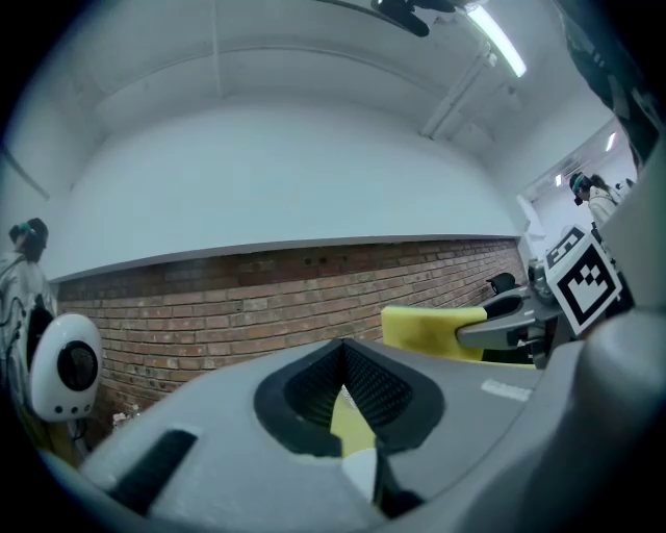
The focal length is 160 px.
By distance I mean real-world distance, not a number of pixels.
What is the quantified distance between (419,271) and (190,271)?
4.105 feet

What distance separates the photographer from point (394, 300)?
2.653 feet

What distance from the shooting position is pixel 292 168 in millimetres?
738

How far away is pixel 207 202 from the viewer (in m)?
0.56

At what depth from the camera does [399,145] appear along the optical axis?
1132 millimetres

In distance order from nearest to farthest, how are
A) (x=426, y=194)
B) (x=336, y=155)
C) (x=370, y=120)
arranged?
(x=336, y=155)
(x=426, y=194)
(x=370, y=120)

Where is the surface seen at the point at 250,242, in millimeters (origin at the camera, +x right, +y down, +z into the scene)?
(-341, -88, 569)

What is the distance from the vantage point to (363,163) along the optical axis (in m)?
0.90

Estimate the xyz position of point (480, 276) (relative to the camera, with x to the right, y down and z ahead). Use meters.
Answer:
(1.263, 0.108, 1.099)

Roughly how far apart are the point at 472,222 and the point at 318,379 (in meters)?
1.61

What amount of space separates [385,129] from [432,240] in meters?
1.13

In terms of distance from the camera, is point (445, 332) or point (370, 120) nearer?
point (445, 332)

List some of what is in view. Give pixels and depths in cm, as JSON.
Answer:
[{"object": "sponge", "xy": [432, 332], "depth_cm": 18.3}]

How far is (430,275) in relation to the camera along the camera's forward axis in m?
0.93

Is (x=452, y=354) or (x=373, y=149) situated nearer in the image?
(x=452, y=354)

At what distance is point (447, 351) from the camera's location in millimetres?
171

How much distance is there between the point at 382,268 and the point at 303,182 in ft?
2.01

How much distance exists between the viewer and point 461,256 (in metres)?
1.09
